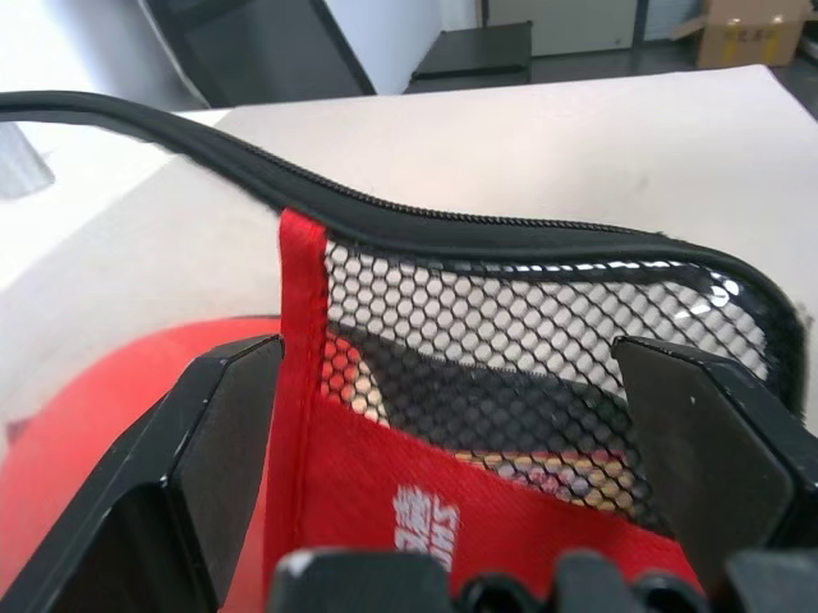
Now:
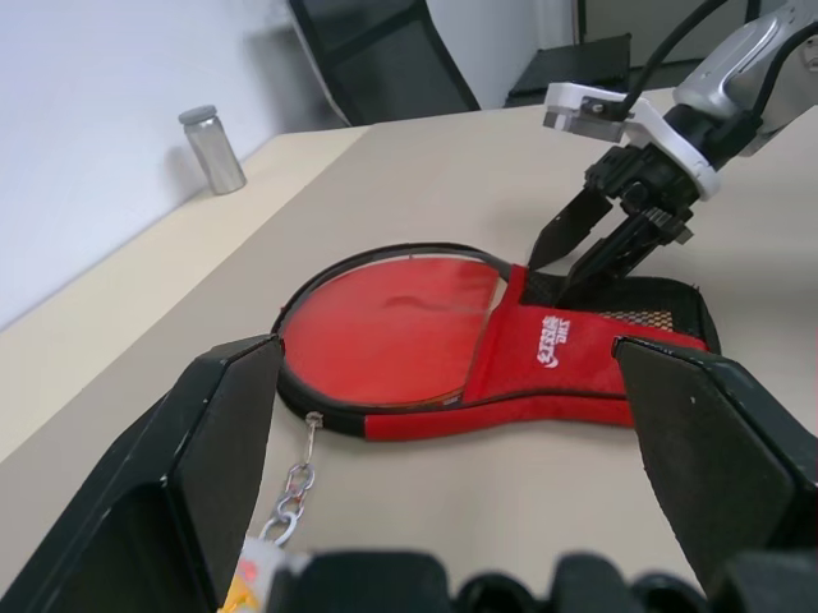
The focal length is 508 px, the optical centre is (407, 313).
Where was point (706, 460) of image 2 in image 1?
on the gripper
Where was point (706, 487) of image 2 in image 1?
on the gripper
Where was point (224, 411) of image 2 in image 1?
on the gripper
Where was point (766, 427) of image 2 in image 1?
on the gripper
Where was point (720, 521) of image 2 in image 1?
on the gripper
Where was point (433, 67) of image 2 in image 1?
[318, 41]
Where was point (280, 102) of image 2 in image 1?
[119, 73]
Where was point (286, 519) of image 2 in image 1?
out of view
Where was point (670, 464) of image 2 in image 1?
on the gripper
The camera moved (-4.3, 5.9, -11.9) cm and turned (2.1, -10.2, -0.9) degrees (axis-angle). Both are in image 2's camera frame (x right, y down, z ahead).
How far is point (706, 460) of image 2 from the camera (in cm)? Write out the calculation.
Match in image 1: it moves with the camera, so can't triangulate
Depth by eye: about 7.3 cm
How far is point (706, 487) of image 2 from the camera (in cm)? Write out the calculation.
Match in image 1: it moves with the camera, so can't triangulate
Depth by eye: about 7.3 cm
